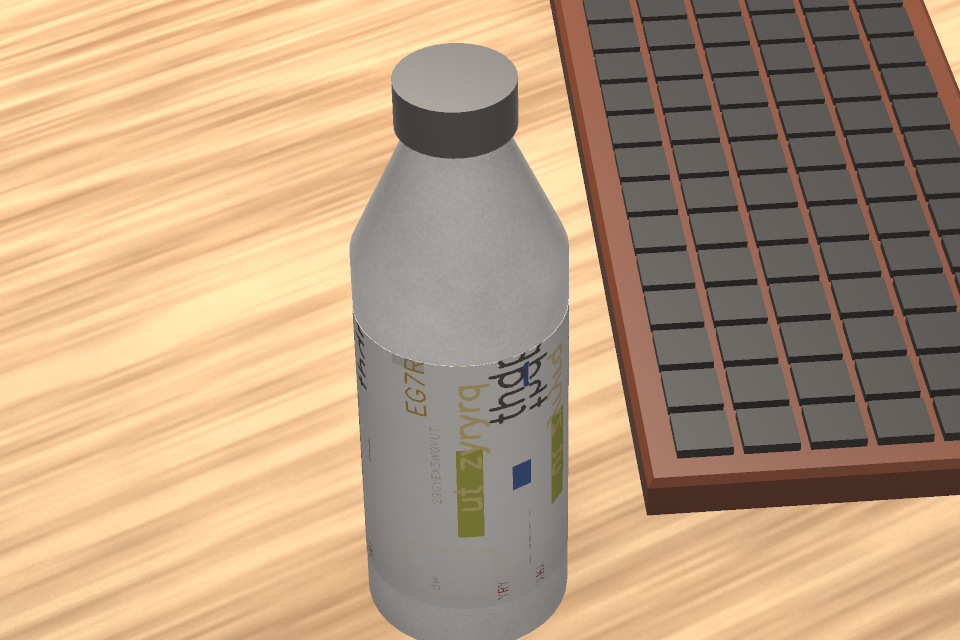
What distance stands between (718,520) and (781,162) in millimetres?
154

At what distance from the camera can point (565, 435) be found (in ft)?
2.23

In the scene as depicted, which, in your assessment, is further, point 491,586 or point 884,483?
point 884,483

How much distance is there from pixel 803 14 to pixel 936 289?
0.536 ft

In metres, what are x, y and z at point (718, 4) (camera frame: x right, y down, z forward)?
(0.084, -0.111, 0.921)

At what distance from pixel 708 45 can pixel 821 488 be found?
0.22 meters

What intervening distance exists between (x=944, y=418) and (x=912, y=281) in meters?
0.06

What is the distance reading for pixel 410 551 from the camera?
0.68 meters

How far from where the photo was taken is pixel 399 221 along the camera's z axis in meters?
0.63

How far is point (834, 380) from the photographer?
0.76 metres

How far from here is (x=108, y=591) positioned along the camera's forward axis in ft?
2.36

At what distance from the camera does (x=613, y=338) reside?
79.9cm

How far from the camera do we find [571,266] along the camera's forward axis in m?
0.83

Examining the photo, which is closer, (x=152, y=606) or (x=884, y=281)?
(x=152, y=606)

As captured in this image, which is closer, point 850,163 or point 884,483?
point 884,483

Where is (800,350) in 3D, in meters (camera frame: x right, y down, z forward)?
(0.094, 0.009, 0.769)

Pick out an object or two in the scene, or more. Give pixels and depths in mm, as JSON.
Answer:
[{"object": "bottle", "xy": [462, 360], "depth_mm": 638}]

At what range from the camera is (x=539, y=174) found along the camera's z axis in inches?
34.29
